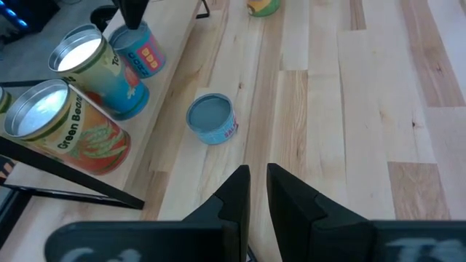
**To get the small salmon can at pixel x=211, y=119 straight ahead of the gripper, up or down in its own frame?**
You'd move down.

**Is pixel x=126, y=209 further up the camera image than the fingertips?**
No.

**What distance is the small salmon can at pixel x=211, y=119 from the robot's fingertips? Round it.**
It measures 22 cm.

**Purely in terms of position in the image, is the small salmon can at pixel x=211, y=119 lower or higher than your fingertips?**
In the image, the small salmon can at pixel x=211, y=119 appears higher than the fingertips.

